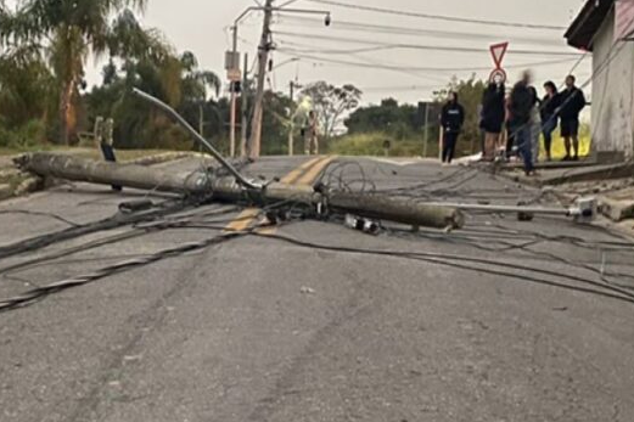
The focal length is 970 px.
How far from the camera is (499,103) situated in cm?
2218

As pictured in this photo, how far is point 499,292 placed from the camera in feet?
22.7

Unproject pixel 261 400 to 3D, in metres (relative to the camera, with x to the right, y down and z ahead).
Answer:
(-0.25, 0.85, 4.32)

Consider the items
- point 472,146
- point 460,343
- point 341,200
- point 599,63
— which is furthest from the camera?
point 472,146

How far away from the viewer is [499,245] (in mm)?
9284

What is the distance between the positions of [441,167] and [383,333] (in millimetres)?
17049

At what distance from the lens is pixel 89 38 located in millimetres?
30830

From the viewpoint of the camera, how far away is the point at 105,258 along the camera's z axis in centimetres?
785

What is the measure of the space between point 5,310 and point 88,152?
56.0 ft

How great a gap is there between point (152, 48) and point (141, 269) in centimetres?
2666

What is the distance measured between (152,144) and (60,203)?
31587mm

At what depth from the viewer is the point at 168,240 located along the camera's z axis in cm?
877

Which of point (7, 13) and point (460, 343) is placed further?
point (7, 13)

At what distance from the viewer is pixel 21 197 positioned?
13281mm

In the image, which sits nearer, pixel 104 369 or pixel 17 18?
pixel 104 369

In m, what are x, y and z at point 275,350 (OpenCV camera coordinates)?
(-0.22, 0.74, 5.12)

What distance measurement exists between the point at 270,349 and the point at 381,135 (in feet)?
193

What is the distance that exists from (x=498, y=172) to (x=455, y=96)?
425cm

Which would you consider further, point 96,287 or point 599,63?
point 599,63

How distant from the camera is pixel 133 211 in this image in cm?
1058

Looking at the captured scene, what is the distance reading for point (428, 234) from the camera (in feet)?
31.9

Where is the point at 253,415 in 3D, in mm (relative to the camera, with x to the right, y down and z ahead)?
(-272, 881, 4138)

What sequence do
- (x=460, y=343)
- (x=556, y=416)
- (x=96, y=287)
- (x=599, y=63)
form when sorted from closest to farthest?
(x=556, y=416) < (x=460, y=343) < (x=96, y=287) < (x=599, y=63)
